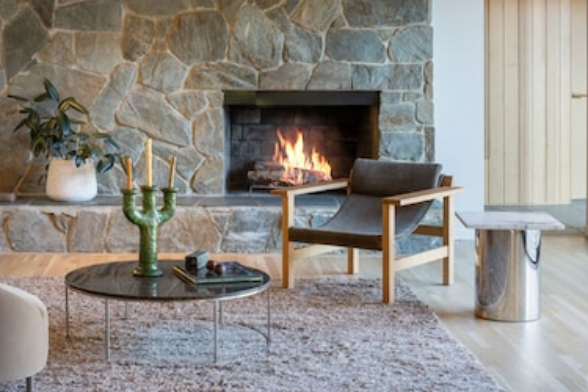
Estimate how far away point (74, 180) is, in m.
6.691
